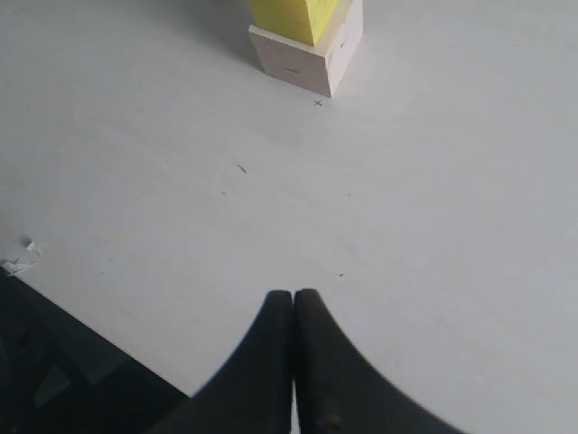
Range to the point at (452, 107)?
44.3 centimetres.
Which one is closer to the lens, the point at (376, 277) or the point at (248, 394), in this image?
The point at (248, 394).
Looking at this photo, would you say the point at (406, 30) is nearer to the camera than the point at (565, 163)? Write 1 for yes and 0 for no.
0
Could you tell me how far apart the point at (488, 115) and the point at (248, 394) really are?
43.1 centimetres.
